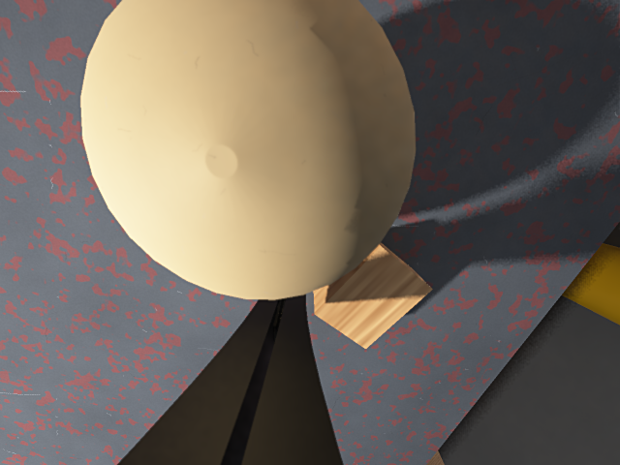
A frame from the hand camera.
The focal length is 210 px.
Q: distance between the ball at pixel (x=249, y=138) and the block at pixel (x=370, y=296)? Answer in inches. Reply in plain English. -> As the crow flies, the ball at pixel (x=249, y=138) to the block at pixel (x=370, y=296) is 3.1in.
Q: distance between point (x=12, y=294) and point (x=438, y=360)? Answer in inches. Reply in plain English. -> As the crow flies, point (x=12, y=294) to point (x=438, y=360) is 8.7in.
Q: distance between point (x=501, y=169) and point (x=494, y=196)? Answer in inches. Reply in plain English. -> As the crow flies, point (x=501, y=169) to point (x=494, y=196) is 0.4in.
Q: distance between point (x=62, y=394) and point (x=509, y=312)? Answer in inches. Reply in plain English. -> As the crow flies, point (x=62, y=394) to point (x=509, y=312) is 9.9in.
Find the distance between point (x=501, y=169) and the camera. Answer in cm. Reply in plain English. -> The camera is separated from point (x=501, y=169) by 8.9cm.
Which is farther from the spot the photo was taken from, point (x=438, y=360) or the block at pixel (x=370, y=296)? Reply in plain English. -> Comparing point (x=438, y=360) with the block at pixel (x=370, y=296), the object at greater depth is point (x=438, y=360).
